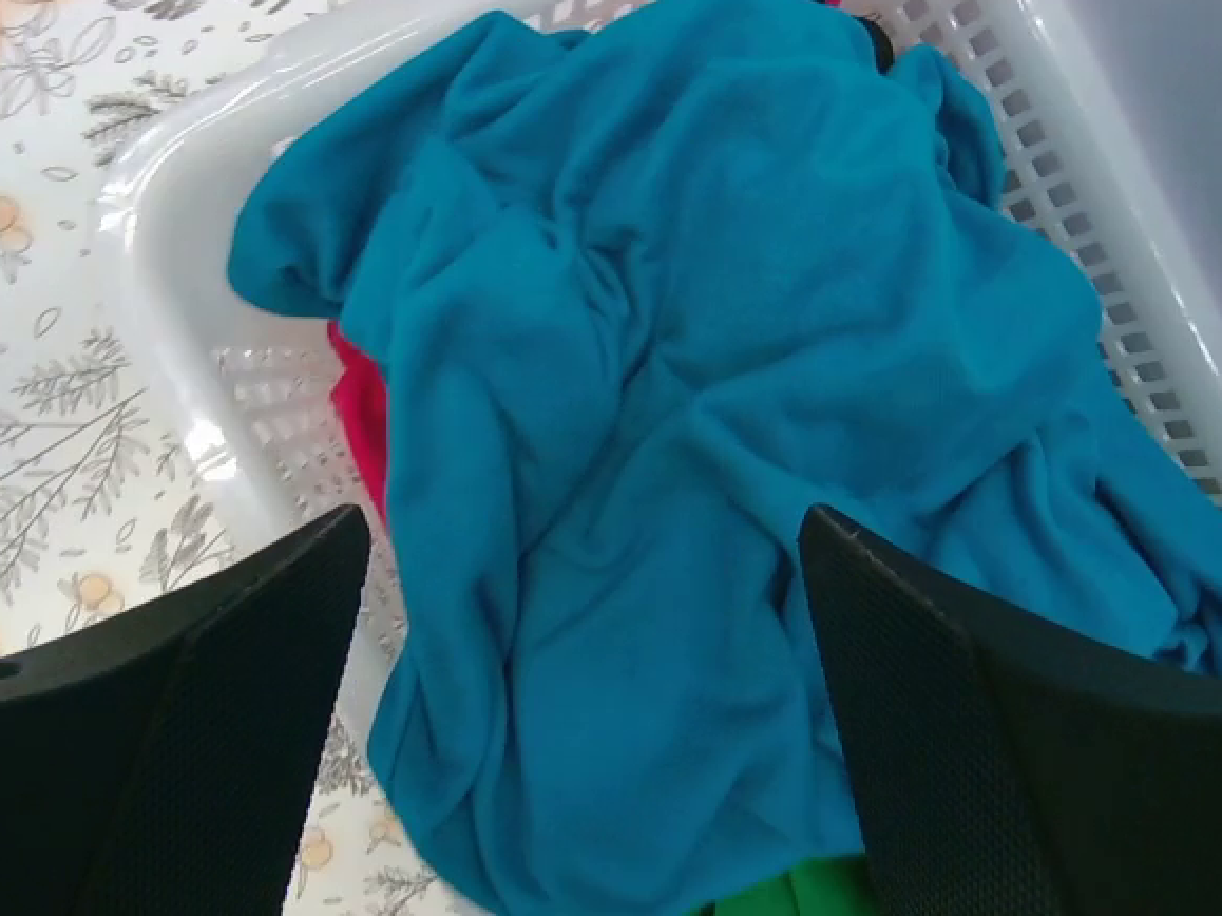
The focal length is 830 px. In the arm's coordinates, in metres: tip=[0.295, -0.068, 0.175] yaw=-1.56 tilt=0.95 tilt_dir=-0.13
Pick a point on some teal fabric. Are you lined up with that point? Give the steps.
Teal fabric: pixel (680, 277)
Spot straight below the gripper: (550, 513)
Error right in the picture ~ 0.027 m
Error up in the picture ~ 0.053 m
Picture right, in the arm's axes = (cos(yaw), sin(yaw)) = (cos(-1.56), sin(-1.56)) = (0.011, -1.000)
Picture up, in the arm's axes = (-sin(yaw), cos(yaw)) = (1.000, 0.011)
Move = error right * picture right + error up * picture up = 0.027 * (0.011, -1.000) + 0.053 * (1.000, 0.011) = (0.053, -0.026) m
Goal = tip + move = (0.295, -0.068) + (0.053, -0.026) = (0.348, -0.094) m
Distance to move = sqrt(0.053**2 + (-0.026)**2) = 0.059 m
Lined up (within 0.02 m)? 0.059 >= 0.02, so no
